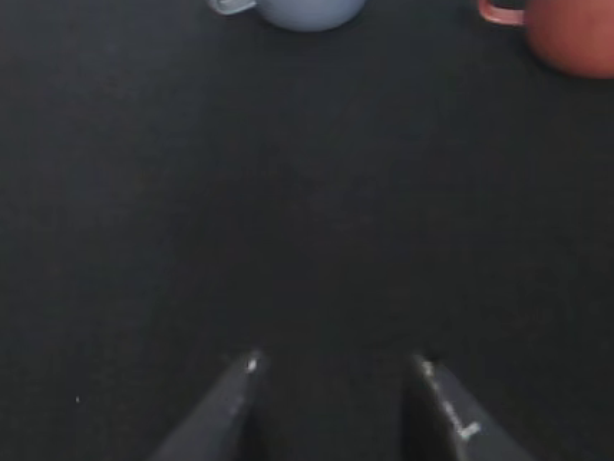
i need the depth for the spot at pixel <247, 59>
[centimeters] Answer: 47.1 centimeters.
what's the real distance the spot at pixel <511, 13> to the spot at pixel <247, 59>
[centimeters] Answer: 18.3 centimeters.
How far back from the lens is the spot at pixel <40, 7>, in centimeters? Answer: 50.8 centimeters.
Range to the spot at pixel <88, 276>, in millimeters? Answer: 351 millimeters.
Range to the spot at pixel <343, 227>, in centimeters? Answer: 37.3 centimeters.
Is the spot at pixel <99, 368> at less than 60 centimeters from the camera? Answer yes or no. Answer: Yes.
